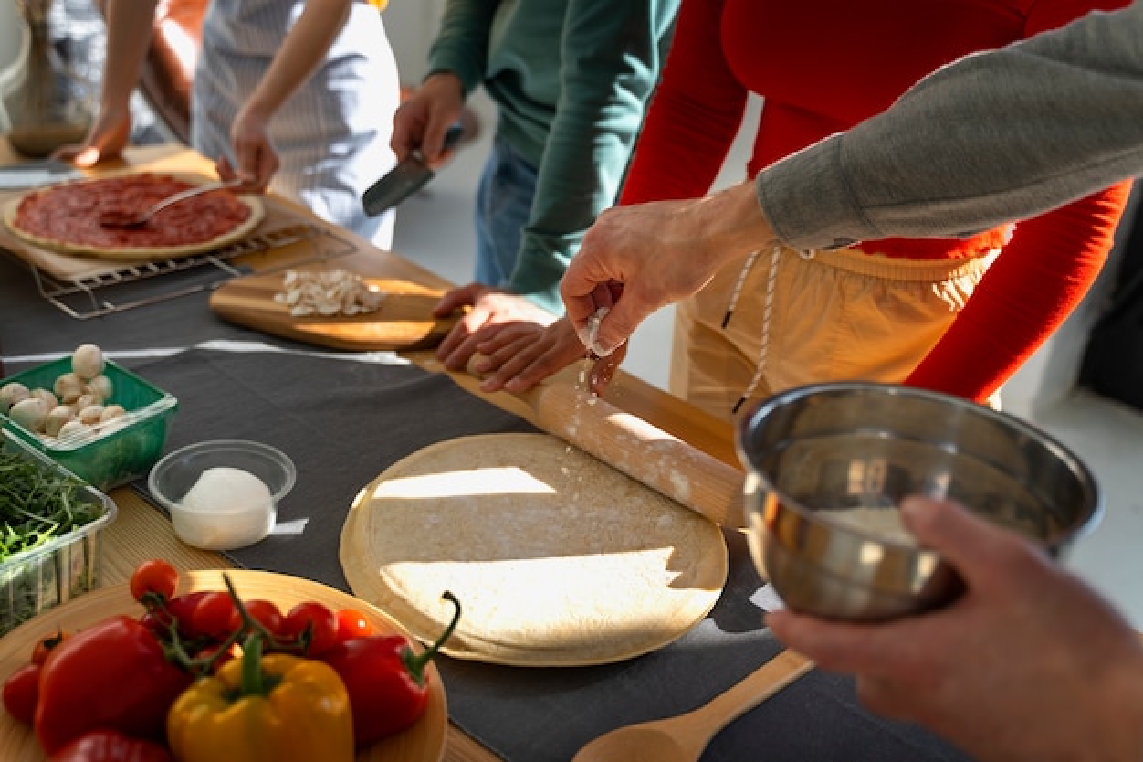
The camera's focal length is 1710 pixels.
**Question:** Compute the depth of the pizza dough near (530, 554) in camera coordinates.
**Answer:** 129 cm.

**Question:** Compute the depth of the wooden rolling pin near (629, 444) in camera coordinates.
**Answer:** 138 cm.

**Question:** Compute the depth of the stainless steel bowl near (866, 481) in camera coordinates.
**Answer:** 106 cm.

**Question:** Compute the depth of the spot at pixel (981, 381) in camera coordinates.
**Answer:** 139 cm.

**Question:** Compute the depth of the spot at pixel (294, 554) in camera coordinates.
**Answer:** 130 cm.

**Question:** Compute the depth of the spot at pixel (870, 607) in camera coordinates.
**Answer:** 93 cm.

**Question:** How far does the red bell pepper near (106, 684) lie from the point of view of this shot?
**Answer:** 103 cm.

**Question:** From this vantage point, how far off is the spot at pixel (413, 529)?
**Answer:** 131 cm.

